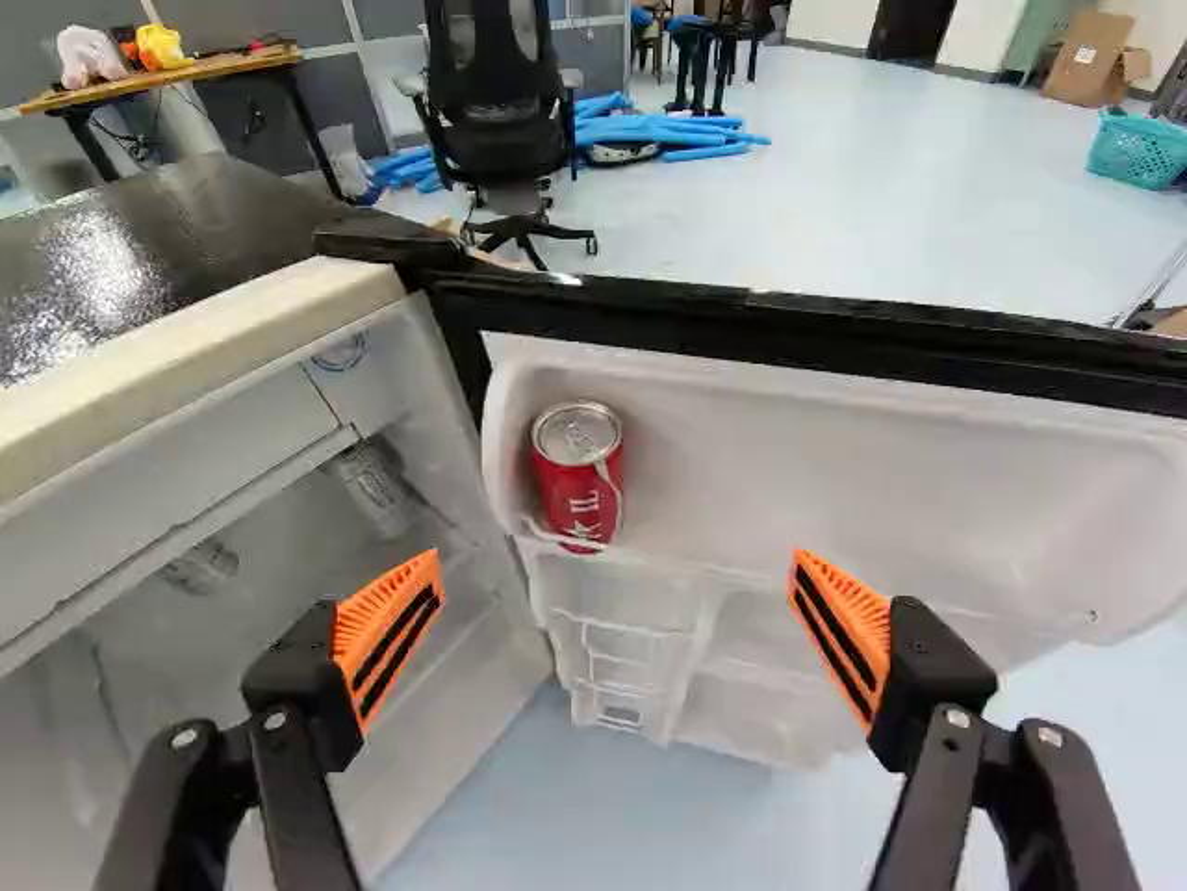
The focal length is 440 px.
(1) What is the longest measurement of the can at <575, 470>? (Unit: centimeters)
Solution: 10.1 cm
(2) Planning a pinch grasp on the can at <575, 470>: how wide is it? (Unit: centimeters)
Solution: 5.4 cm
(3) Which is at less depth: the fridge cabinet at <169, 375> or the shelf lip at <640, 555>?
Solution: the fridge cabinet
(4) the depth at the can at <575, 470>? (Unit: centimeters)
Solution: 25.3 cm
